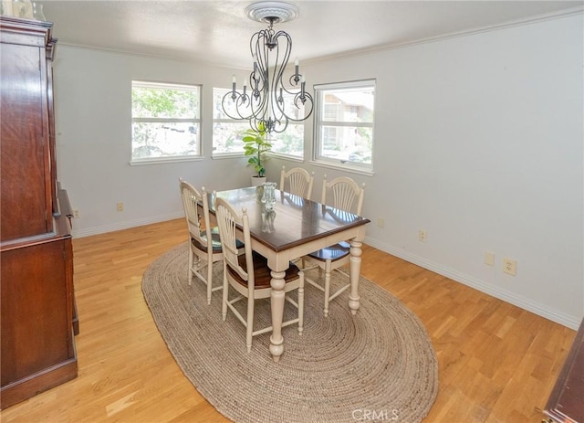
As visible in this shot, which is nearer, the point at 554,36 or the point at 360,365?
the point at 360,365

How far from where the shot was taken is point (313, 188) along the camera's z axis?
4754 millimetres

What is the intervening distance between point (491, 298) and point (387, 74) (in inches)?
96.4

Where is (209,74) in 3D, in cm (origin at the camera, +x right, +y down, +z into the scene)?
(-119, -197, 480)

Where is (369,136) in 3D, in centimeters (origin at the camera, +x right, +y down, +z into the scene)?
(93, -91, 404)

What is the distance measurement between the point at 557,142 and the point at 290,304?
7.78ft

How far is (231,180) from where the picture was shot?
5398 millimetres

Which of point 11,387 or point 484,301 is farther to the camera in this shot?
point 484,301

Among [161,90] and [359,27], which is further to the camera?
[161,90]

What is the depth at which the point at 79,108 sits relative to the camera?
3848 millimetres

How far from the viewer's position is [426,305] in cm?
276

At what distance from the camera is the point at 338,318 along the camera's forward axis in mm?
2557

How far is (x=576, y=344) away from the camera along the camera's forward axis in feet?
3.67

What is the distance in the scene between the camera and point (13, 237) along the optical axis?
1.60 meters

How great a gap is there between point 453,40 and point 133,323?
11.6 ft

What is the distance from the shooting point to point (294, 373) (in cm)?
198

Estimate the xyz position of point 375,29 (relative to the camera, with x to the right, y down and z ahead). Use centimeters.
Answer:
(73, -159, 291)

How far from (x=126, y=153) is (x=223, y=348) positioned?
125 inches

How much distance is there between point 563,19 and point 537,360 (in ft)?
7.74

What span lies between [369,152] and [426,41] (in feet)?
4.28

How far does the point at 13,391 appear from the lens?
1690 millimetres

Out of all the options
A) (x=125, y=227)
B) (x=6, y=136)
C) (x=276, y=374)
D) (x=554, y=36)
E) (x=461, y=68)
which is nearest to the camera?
(x=6, y=136)

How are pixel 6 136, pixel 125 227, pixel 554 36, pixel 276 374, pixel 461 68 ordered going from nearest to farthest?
pixel 6 136 → pixel 276 374 → pixel 554 36 → pixel 461 68 → pixel 125 227
